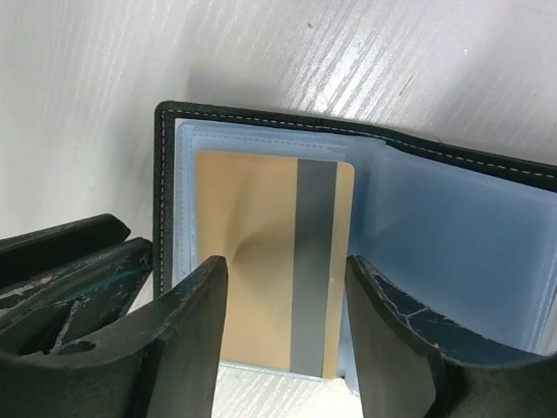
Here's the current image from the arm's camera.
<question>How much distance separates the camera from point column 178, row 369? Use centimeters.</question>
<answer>Looking through the camera, point column 178, row 369 is about 8.4 cm away.</answer>
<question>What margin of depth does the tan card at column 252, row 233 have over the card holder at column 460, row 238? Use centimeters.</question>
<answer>The range offset of the tan card at column 252, row 233 beyond the card holder at column 460, row 238 is 2.9 cm.</answer>
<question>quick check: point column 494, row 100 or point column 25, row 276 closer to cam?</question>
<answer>Of point column 25, row 276 and point column 494, row 100, the one nearer the lens is point column 494, row 100.</answer>
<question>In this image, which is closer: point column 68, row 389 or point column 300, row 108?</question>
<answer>Checking point column 68, row 389 against point column 300, row 108, the one with less depth is point column 68, row 389.</answer>
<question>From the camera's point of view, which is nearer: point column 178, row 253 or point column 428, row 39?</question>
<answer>Weighing point column 178, row 253 against point column 428, row 39 for camera distance, the nearer is point column 428, row 39.</answer>
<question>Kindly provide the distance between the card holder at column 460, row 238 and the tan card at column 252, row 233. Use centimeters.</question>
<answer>The distance separating the card holder at column 460, row 238 and the tan card at column 252, row 233 is roughly 6.8 cm.</answer>
